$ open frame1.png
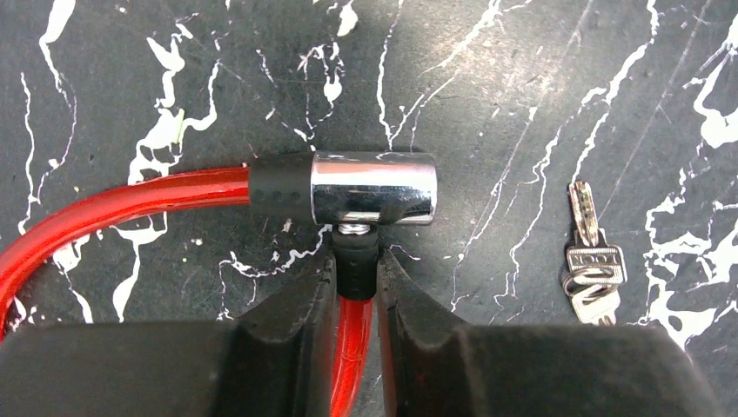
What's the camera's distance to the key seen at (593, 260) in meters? It's roughly 0.144 metres from the lens.
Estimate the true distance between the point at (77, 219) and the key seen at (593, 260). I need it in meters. Roughly 0.199 metres in a straight line.
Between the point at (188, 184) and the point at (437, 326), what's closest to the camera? Going with the point at (437, 326).
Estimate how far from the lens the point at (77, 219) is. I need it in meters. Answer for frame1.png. About 0.142 metres.
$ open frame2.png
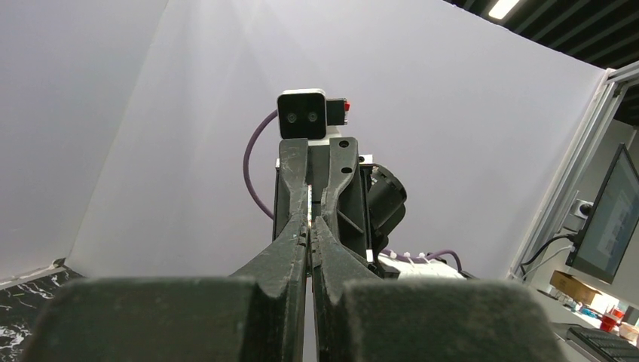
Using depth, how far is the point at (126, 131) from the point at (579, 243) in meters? I get 1.029 metres.
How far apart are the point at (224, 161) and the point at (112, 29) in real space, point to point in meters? My estimate is 0.382 metres.
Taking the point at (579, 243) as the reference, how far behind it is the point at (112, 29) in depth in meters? By about 0.171 metres.
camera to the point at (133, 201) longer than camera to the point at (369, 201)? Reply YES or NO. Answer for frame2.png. YES
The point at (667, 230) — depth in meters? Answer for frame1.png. That's 0.142 metres.
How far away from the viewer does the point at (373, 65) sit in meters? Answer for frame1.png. It's 0.125 metres away.
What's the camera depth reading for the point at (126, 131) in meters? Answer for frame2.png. Approximately 0.858 metres.
